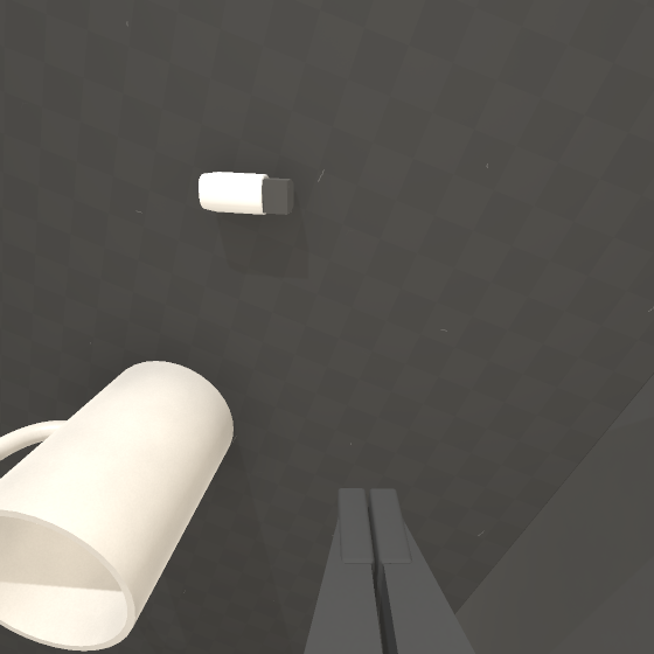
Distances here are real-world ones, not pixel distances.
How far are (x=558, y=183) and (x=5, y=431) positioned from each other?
0.340 m

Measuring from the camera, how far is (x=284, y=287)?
0.684 feet

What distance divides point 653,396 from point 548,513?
0.842 ft

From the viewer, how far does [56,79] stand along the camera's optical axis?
18.5cm

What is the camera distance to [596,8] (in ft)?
0.491

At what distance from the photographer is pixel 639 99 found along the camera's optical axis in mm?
158

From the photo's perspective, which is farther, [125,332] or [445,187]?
[125,332]

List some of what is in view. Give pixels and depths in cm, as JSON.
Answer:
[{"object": "mug", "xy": [105, 503], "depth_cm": 15.6}, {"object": "plug", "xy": [245, 193], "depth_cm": 17.7}]

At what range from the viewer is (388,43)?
0.162 meters

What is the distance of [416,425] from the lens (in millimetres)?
230

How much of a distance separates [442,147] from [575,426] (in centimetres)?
15.1

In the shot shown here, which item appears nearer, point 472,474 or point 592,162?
point 592,162

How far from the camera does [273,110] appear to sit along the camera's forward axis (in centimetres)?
17.7

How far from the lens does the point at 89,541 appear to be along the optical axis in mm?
145

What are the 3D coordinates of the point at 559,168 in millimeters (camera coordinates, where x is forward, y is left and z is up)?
(171, -92, 63)

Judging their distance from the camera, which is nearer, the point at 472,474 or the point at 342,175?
the point at 342,175

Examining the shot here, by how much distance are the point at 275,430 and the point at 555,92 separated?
204mm

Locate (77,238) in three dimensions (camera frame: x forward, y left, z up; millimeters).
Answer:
(214, 124, 44)
